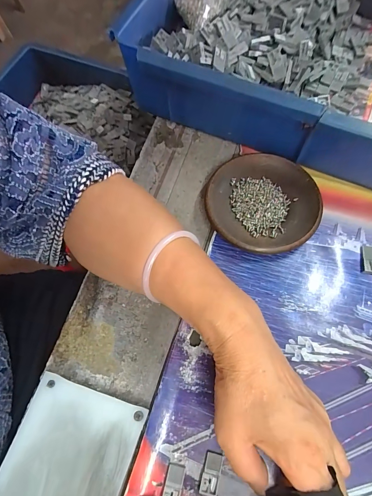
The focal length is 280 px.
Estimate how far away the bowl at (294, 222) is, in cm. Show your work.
Edge pixels: (203, 203), (323, 203)
Physical size ≈ 12.2 cm
Size in pixels = 323 - 203 = 120 px
Depth = focal length × physical size / size in pixels = 280 × 12.2 / 120 = 28.5 cm
